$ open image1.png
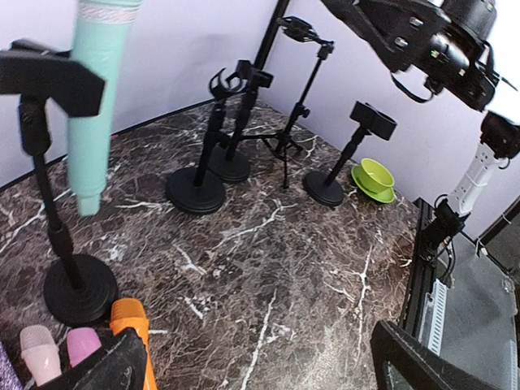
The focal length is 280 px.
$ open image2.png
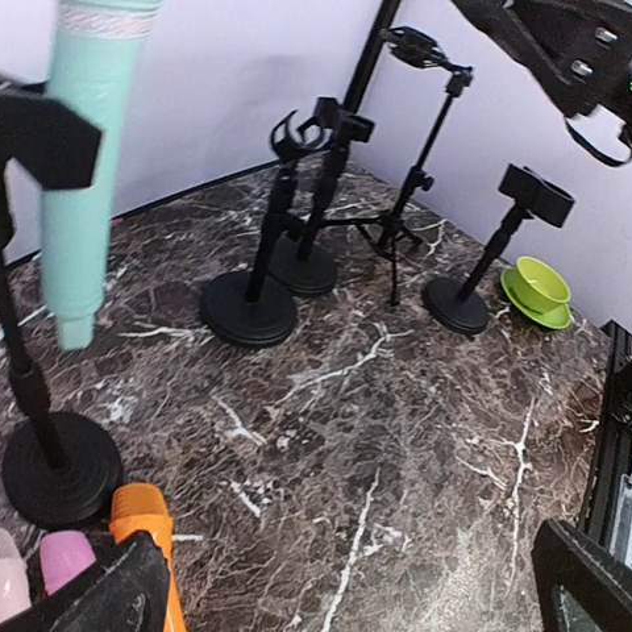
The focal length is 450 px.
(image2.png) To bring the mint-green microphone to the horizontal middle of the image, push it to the right.
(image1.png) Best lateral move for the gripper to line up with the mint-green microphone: left.
